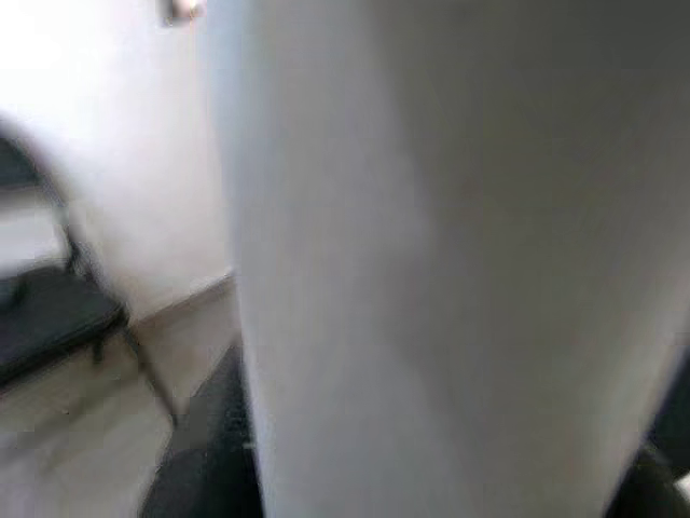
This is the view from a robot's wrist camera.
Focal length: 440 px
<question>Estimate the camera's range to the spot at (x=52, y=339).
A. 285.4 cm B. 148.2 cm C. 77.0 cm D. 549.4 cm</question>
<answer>C</answer>
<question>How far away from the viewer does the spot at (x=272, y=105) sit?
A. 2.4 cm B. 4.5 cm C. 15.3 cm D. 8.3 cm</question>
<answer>B</answer>
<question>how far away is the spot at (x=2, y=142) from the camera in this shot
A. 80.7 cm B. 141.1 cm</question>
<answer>A</answer>
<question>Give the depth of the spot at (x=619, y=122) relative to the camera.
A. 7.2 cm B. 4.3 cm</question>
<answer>B</answer>
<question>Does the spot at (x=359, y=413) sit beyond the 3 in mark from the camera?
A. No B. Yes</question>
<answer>A</answer>
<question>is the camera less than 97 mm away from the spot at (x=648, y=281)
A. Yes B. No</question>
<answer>A</answer>
